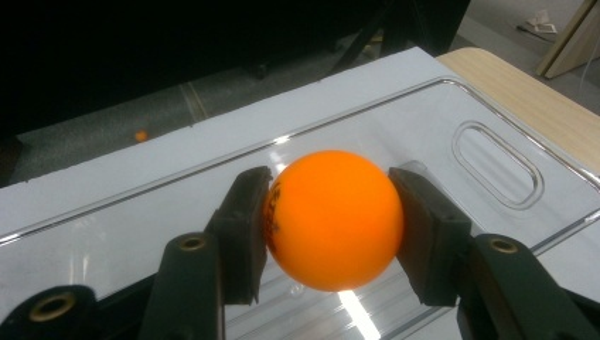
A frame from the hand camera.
In the actual world, the spot at (122, 276) is how far from the spot at (317, 91)? No need to be exact. Tell me briefly.
Roughly 21 cm in a straight line.

From the camera's point of view, is the spot at (106, 77) or the spot at (317, 91) farther away? Tell me briefly.
The more distant is the spot at (106, 77).

In this photo, does the spot at (282, 157) lie less than 20 cm from the point the shot was taken from? True or false?
False

36 cm — is the spot at (218, 187) closer than that to the camera? True or false?
True

Compare the depth of the spot at (122, 276) and the spot at (135, 95). Which is farther? Tell me briefly.
The spot at (135, 95) sits farther back.

